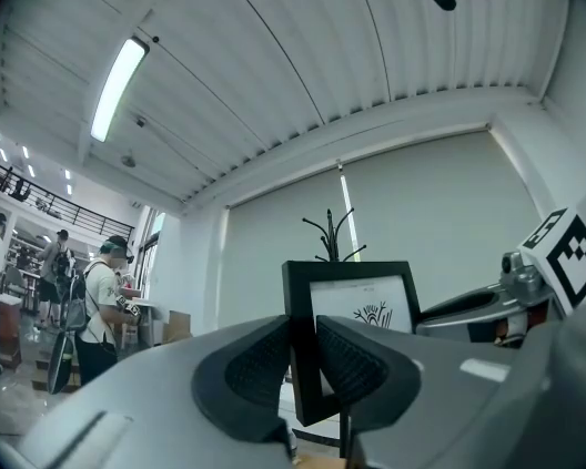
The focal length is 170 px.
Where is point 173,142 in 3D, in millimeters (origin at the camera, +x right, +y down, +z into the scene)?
(-1462, -1113, 1675)

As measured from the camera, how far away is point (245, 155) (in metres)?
2.02

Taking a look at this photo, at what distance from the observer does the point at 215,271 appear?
212.9 centimetres

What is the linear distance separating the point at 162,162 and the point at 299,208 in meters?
2.04

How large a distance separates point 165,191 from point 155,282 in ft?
5.97

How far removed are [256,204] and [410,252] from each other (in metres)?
1.84

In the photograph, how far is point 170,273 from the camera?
257.5 centimetres

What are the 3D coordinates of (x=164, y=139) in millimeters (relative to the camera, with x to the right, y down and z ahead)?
(-1554, -1140, 1605)

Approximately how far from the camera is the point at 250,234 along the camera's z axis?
2.09 metres

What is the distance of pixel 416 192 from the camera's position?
122.9cm

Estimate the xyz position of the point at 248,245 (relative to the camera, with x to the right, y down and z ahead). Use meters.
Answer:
(-0.556, 0.136, 2.044)

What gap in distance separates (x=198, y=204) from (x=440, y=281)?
10.772ft

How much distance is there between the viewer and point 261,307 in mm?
1664

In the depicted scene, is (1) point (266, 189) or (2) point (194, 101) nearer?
(2) point (194, 101)

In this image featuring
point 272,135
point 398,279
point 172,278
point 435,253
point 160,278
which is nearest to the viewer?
point 398,279

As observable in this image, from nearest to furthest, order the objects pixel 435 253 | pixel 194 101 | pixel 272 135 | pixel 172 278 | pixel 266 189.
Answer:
pixel 435 253, pixel 194 101, pixel 272 135, pixel 266 189, pixel 172 278

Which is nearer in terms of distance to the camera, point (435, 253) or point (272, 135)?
point (435, 253)

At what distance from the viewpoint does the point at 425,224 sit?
1123 millimetres

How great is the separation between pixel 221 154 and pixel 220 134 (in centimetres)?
32.0

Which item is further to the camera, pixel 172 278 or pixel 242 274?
pixel 172 278

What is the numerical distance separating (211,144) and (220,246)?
1342 mm

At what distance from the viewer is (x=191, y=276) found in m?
2.17

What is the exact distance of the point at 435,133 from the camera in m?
1.19
